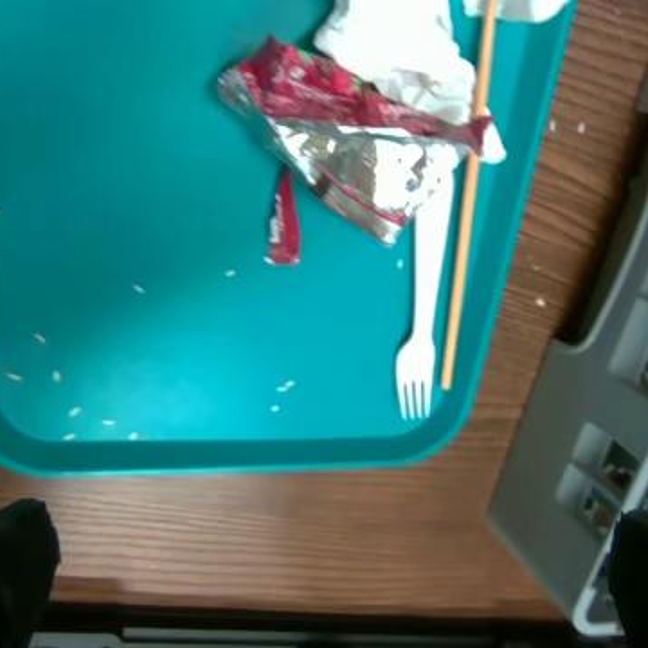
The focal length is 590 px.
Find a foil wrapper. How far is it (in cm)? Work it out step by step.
Pixel: (375, 153)
Endpoints: (230, 105), (443, 183)
Size in the image = √((443 − 230)² + (183 − 105)²) = 227 px
Real size ≈ 12.2 cm
Depth = focal length × real size ÷ size in the image = 590 × 12.2 ÷ 227 = 31.7 cm
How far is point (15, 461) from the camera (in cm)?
31.7
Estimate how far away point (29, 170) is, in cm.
28.0
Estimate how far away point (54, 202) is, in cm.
28.8
